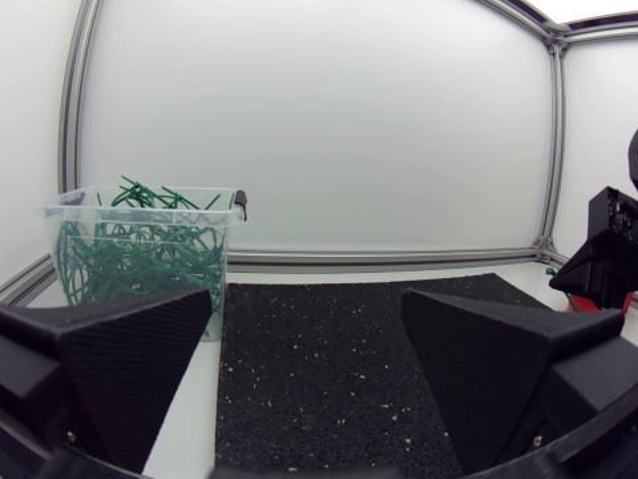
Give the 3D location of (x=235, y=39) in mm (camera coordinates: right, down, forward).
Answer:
(-165, -401, 494)

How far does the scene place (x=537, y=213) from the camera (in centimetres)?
81.4

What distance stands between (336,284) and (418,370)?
10.04 inches

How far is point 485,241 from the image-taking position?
783 mm

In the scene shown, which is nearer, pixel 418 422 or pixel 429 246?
pixel 418 422

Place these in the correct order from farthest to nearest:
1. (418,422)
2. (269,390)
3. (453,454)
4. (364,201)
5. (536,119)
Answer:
1. (536,119)
2. (364,201)
3. (269,390)
4. (418,422)
5. (453,454)

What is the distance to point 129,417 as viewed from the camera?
57 mm

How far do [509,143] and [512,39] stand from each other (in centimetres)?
33.6

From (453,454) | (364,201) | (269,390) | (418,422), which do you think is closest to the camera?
(453,454)

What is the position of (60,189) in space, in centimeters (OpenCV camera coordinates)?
(-52.9, -9.1, 44.4)

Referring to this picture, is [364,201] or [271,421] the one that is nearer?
[271,421]

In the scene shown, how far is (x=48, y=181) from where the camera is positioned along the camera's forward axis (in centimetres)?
40.6

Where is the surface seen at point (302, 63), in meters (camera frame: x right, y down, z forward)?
(-0.031, -0.358, 0.540)

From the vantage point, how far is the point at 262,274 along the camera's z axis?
59.8cm

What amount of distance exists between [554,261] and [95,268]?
114.4 cm

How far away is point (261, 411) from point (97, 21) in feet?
2.518

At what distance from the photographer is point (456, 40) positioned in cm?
59.1

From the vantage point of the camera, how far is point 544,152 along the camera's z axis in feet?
2.479

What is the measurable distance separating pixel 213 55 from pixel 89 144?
1.069ft

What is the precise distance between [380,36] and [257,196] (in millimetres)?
454

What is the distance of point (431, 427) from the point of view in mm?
236

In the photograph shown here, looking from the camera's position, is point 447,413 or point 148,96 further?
point 148,96

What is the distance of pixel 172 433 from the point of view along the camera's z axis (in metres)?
0.207
